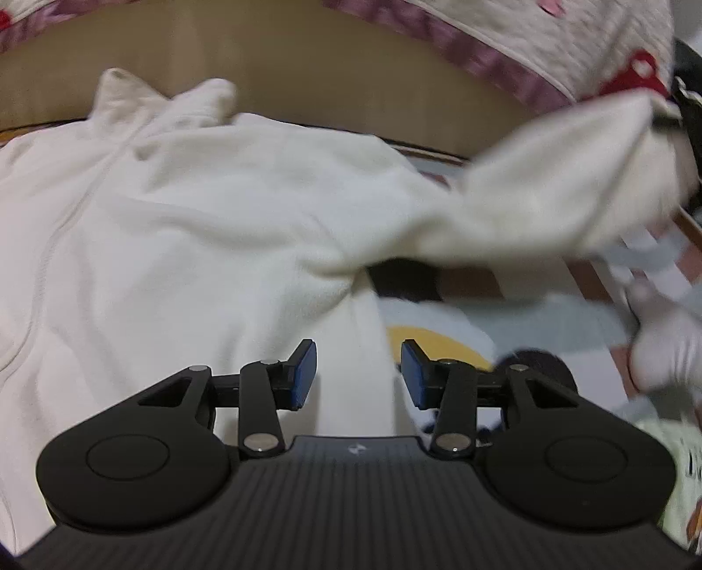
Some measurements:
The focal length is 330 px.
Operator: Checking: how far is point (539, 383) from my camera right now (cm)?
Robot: 8.3 centimeters
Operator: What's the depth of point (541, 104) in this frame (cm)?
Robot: 37.3 centimeters
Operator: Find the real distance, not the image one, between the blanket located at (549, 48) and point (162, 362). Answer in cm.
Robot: 55.3 centimeters
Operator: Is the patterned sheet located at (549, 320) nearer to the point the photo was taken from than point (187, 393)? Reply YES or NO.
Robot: NO
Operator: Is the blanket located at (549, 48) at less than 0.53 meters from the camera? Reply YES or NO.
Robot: YES
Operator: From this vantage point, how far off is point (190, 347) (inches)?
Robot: 7.1 inches
